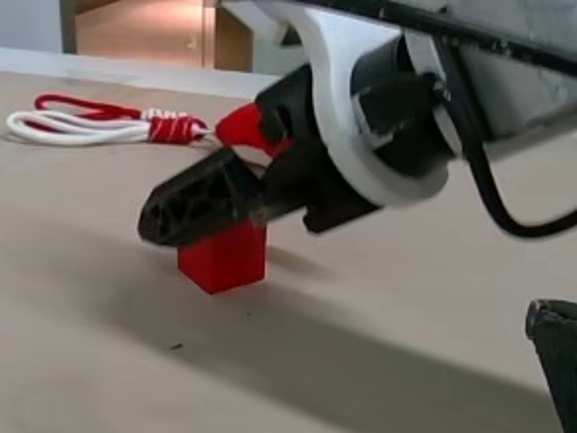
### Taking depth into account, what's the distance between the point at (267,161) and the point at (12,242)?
15.6cm

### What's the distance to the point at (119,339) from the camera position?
30.8cm

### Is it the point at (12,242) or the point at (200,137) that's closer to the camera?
The point at (12,242)

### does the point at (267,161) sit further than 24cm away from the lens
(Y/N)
Y

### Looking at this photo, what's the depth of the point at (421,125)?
26.8cm

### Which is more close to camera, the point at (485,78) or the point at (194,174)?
The point at (485,78)

